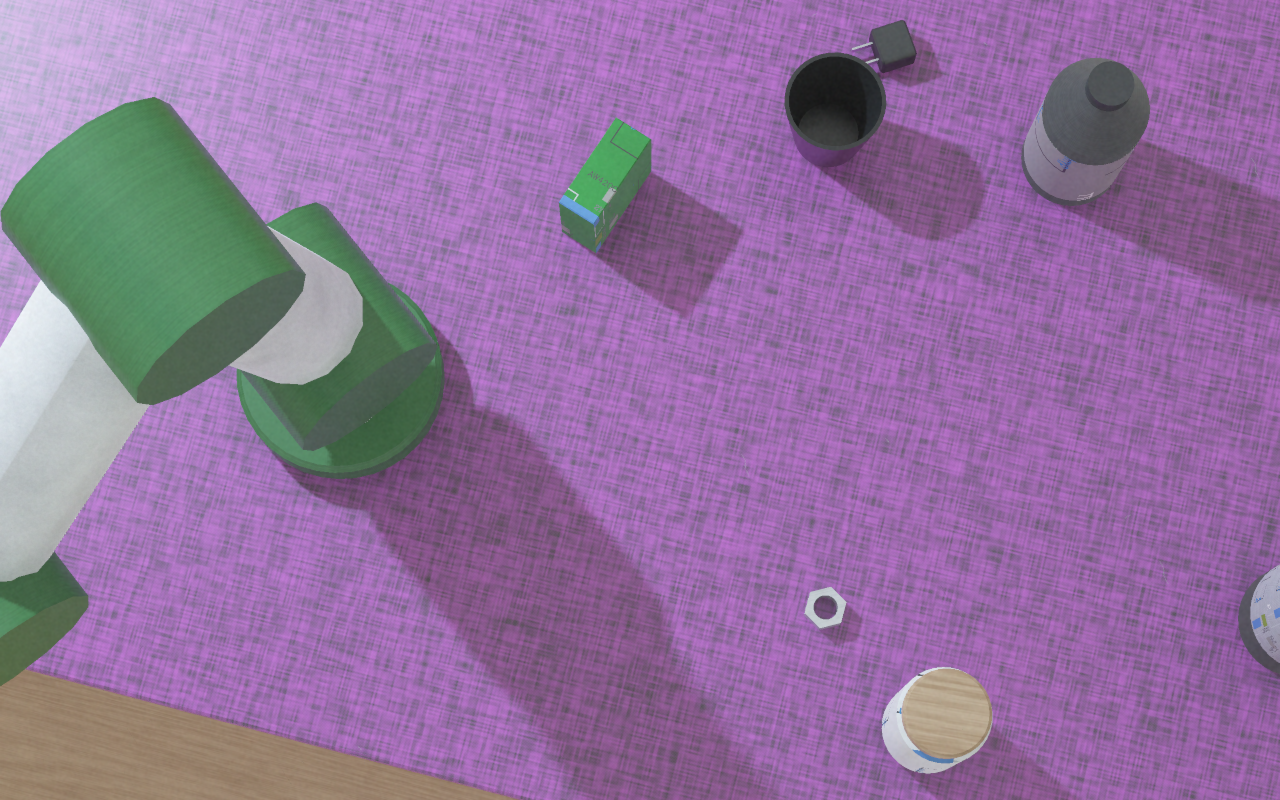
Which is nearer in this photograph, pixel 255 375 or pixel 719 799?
pixel 255 375

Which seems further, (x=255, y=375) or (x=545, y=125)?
(x=545, y=125)

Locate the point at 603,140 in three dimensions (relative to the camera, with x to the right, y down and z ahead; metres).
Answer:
(-0.025, -0.177, 1.896)

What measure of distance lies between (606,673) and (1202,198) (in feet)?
1.77

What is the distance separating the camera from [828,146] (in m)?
1.90

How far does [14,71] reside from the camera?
199.2 centimetres

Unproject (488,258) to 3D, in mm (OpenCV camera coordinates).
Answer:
(-107, -100, 1966)

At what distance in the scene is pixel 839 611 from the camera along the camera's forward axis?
1.91 m

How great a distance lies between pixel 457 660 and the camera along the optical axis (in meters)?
1.91

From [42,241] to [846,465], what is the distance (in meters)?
0.70

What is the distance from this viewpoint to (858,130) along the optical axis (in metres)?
1.98

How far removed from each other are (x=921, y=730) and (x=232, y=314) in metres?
0.58

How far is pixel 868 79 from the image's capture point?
75.48 inches

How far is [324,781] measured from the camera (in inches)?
109.83

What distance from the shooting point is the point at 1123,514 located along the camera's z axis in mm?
1930

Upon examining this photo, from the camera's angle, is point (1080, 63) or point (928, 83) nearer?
point (1080, 63)
